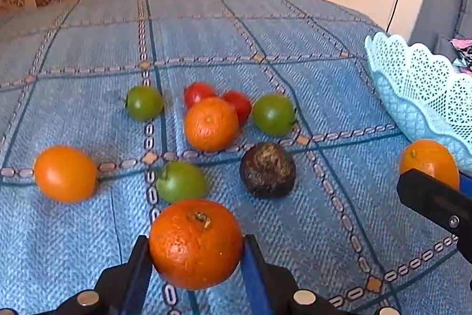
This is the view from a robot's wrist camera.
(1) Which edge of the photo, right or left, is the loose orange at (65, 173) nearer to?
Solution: left
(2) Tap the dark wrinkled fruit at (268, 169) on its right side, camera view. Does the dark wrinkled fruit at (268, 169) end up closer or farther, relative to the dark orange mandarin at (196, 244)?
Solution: closer
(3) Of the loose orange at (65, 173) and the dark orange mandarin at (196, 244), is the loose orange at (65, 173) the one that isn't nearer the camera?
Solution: yes
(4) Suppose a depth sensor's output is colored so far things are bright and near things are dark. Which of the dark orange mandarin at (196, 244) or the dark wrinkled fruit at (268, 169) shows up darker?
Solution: the dark orange mandarin
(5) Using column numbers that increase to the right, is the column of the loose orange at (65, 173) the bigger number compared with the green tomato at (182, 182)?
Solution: no
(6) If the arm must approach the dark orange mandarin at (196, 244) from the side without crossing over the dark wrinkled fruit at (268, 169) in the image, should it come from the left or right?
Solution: left
